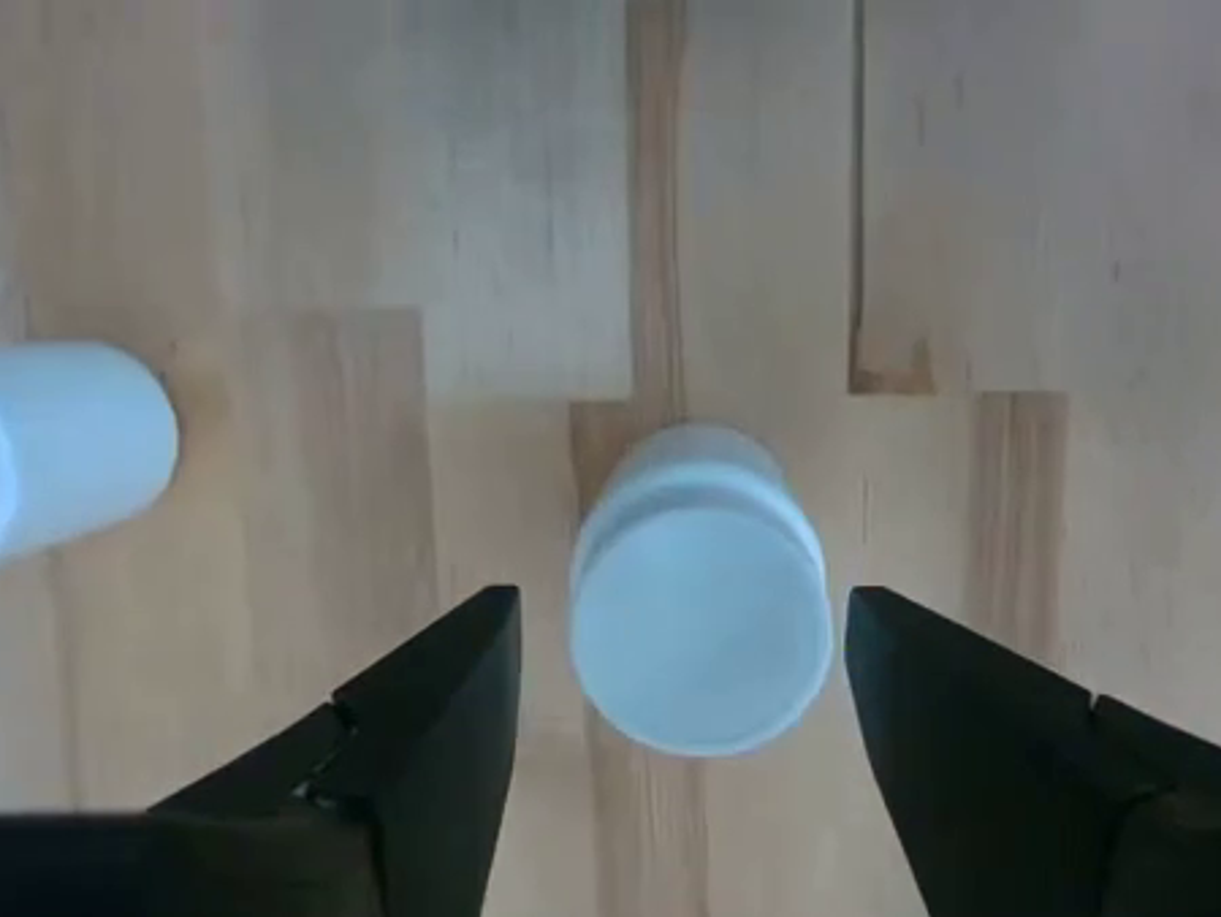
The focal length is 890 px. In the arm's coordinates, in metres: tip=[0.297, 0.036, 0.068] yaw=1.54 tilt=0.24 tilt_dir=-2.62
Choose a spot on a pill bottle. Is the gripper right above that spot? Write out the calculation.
Pill bottle: at (695, 587)
Going straight down, the gripper lands at: (706, 620)
Offset right in the picture ~ -0.001 m
Offset up in the picture ~ 0.005 m
Picture right, in the arm's axes = (cos(yaw), sin(yaw)) = (cos(1.54), sin(1.54)) = (0.031, 1.000)
Picture up, in the arm's axes = (-sin(yaw), cos(yaw)) = (-1.000, 0.031)
Move = offset right * picture right + offset up * picture up = -0.001 * (0.031, 1.000) + 0.005 * (-1.000, 0.031) = (-0.005, -0.001) m
Goal = tip + move = (0.297, 0.036) + (-0.005, -0.001) = (0.292, 0.035) m
Length of the move = sqrt((-0.005)**2 + (-0.001)**2) = 0.005 m
Lined up (within 0.02 m)? 0.005 < 0.02, so yes
